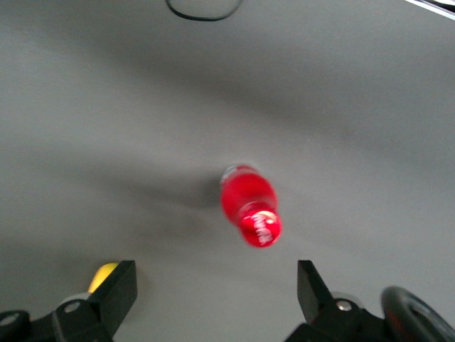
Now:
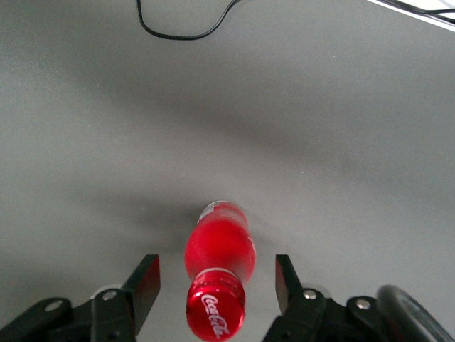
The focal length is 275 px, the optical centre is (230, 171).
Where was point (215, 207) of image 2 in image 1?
[237, 167]
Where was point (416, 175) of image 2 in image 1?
[404, 143]
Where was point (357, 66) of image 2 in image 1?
[358, 46]
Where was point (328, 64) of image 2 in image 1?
[333, 44]
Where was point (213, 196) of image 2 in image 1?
[229, 161]
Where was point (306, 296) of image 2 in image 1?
on the gripper
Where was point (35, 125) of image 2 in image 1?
[75, 98]
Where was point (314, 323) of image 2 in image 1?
on the gripper
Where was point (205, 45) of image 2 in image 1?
[225, 25]
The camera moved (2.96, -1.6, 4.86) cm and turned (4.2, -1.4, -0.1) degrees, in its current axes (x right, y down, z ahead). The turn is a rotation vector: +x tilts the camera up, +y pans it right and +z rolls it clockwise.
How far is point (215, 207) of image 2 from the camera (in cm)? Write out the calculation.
Same point in image 1: (237, 167)
Lens distortion: small
Corrected for the turn = (237, 167) rotated by (-4.2, 1.4, 0.1) degrees = (244, 187)
Shift in x = 244 − 215 = 29 px
Pixels from centre = 244 − 230 = 14 px
Depth = (focal length × move right − pixels from centre × move ahead) / shift = (275 × 2.96 − 14 × 4.86) / 29 = (814 − 68.04) / 29 = 745.96 / 29 = 25.7 cm
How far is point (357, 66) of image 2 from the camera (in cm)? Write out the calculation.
Same point in image 1: (358, 46)
Lens distortion: small
Corrected for the turn = (358, 46) rotated by (-4.2, 1.4, 0.1) degrees = (362, 69)
Shift in x = 362 − 357 = 5 px, too small to triangulate
Depth ≈ 30.7 cm
